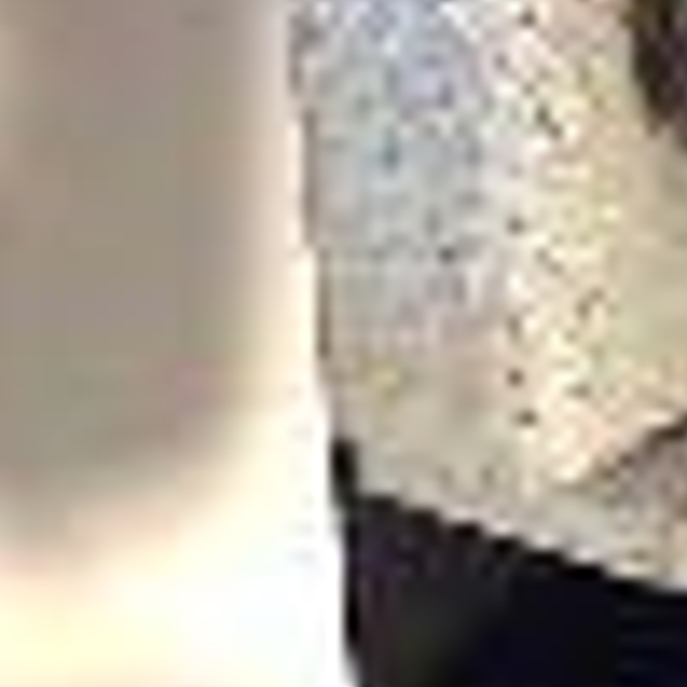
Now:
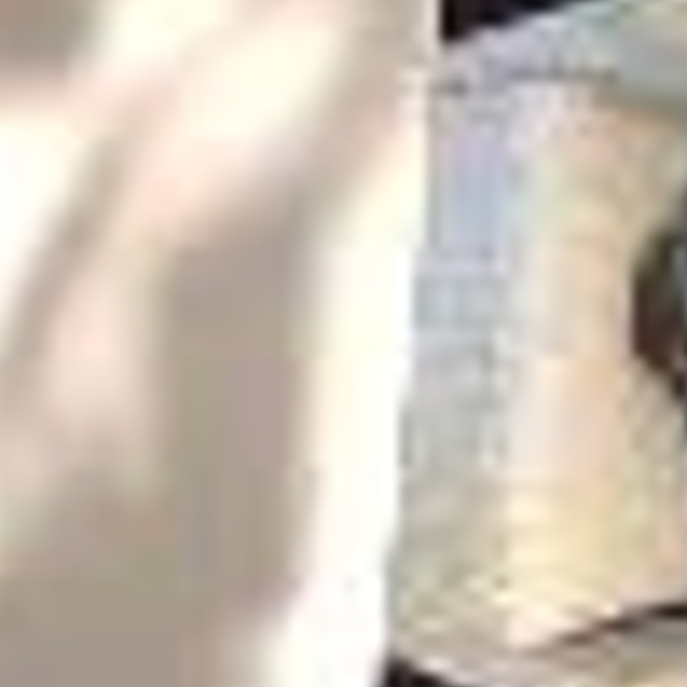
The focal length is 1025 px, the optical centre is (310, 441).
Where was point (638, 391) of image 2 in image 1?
[656, 149]
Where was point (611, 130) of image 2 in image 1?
out of view
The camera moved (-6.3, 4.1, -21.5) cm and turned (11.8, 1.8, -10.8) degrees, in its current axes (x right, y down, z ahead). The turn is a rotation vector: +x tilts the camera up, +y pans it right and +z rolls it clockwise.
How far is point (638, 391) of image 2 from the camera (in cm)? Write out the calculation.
Same point in image 1: (656, 149)
Lens distortion: too large to triangulate
Depth by eye ≈ 119.7 cm
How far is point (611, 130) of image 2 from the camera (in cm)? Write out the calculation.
Same point in image 1: out of view, so can't triangulate
Depth by eye ≈ 114.0 cm
